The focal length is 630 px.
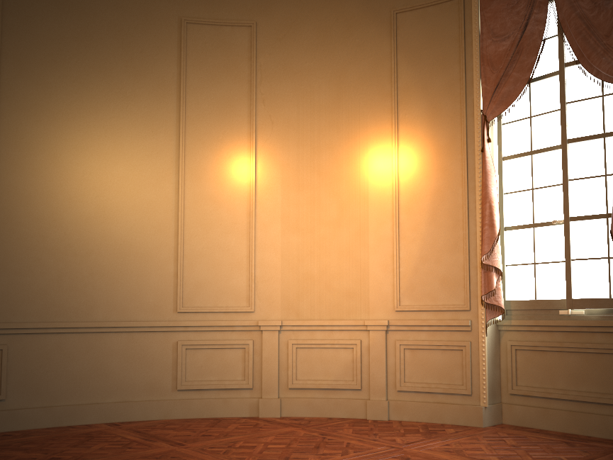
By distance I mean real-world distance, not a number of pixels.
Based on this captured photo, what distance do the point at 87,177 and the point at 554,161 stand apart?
4062 millimetres

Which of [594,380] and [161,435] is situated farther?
[161,435]

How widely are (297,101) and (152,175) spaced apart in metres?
1.54

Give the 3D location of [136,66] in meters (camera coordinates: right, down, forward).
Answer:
(-1.58, -1.52, 6.10)

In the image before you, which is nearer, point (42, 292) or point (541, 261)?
point (541, 261)

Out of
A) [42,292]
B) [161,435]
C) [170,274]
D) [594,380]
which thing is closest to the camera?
[594,380]

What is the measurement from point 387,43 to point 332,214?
168cm

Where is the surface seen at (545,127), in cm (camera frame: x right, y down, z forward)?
(199, -85, 518)

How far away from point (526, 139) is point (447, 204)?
2.83 feet

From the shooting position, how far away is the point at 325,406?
568cm

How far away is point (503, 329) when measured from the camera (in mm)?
5278

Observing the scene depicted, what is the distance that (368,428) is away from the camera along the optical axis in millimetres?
5089

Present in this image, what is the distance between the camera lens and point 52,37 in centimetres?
585

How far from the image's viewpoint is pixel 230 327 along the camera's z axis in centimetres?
588

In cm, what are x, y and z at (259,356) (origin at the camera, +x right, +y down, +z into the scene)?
(-44, 119, 586)

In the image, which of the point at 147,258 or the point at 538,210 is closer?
the point at 538,210

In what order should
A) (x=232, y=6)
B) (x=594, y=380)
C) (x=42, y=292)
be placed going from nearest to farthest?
(x=594, y=380)
(x=42, y=292)
(x=232, y=6)

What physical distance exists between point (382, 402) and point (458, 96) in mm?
2791

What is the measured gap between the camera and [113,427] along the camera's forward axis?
534 cm

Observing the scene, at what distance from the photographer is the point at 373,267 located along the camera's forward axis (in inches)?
226

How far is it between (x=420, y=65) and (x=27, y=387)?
14.5 ft

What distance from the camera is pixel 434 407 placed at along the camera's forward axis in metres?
5.29

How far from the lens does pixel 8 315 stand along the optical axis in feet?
17.7
